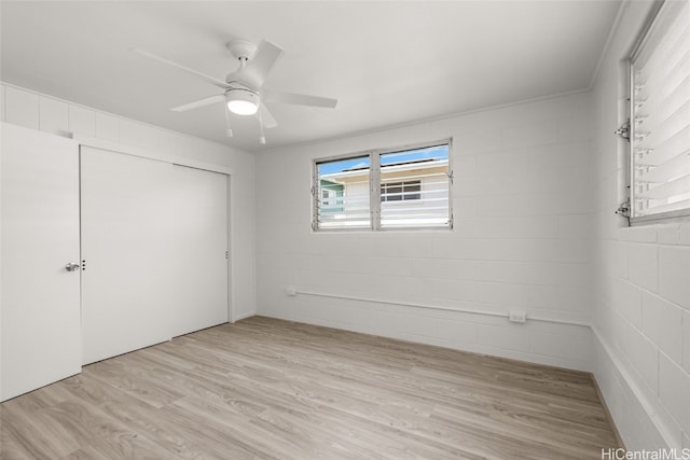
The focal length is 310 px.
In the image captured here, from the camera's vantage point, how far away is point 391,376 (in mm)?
2752

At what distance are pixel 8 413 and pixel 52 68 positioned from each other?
2529mm

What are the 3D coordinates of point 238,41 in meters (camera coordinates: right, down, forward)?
(-0.69, -1.22, 2.03)

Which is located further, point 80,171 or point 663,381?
point 80,171

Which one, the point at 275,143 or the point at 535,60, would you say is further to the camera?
the point at 275,143

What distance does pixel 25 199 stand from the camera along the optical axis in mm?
2510

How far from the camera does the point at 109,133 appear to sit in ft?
10.7

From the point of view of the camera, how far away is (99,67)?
2.37 meters

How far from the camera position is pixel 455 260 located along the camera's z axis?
338cm

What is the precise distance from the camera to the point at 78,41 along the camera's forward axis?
81.1 inches

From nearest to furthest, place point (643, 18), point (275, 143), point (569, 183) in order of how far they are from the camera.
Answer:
point (643, 18) → point (569, 183) → point (275, 143)

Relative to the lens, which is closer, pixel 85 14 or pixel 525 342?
pixel 85 14

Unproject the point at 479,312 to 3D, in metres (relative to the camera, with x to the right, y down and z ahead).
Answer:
(1.39, 0.86, 3.23)

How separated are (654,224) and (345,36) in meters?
1.97

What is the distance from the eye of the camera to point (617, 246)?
76.5 inches

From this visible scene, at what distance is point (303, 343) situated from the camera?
362cm

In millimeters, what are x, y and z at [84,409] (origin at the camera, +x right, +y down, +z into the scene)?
(-1863, 1288, 2238)

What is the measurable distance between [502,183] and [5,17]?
3.89 metres

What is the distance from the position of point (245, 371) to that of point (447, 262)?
2317 mm

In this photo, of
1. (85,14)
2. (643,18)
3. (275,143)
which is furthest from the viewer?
(275,143)

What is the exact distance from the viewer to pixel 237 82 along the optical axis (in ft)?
6.39

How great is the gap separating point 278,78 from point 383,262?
7.59ft

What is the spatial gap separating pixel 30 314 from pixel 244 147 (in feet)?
9.82
